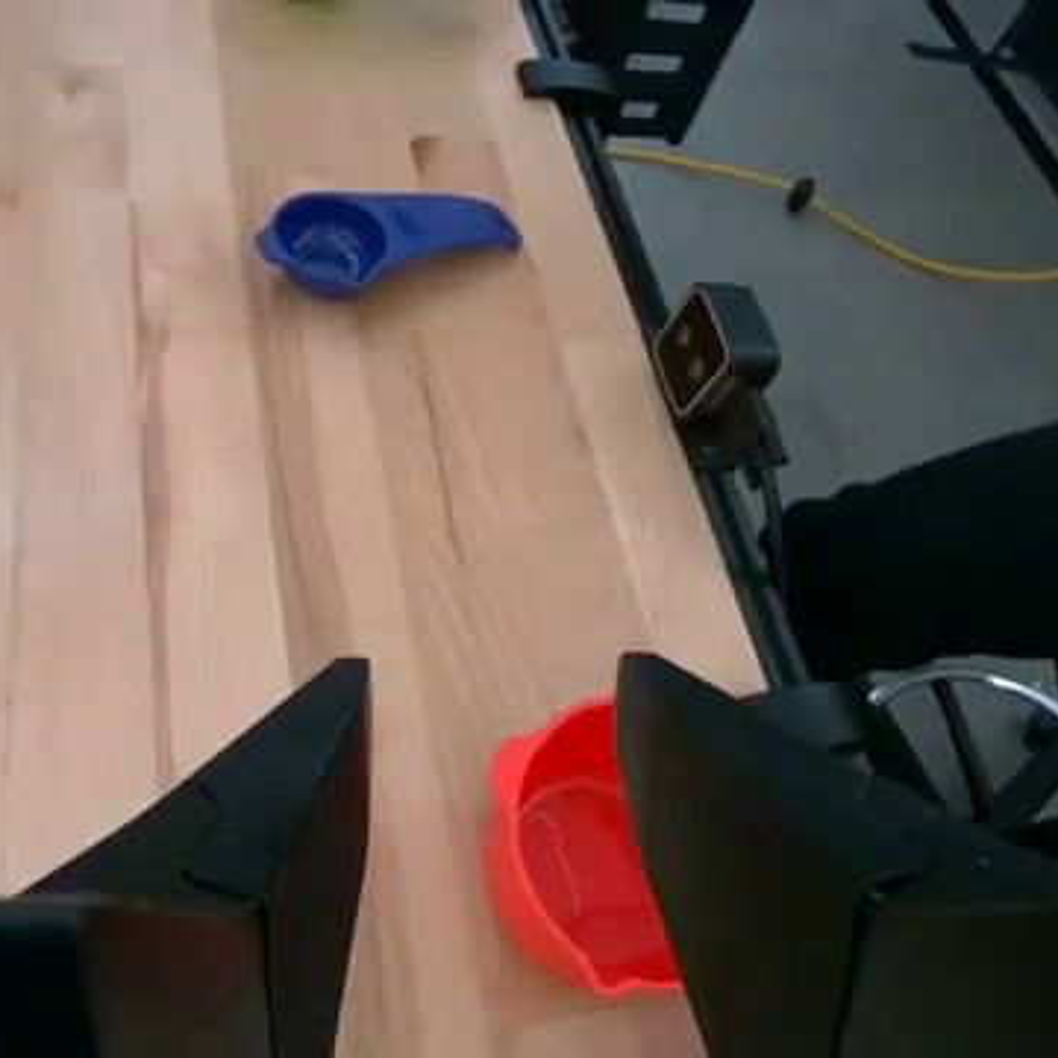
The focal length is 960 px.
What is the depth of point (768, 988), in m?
0.07
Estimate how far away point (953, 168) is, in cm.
204.5
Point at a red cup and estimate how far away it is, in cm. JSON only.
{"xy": [571, 894], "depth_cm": 31.4}
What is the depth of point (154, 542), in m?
0.35
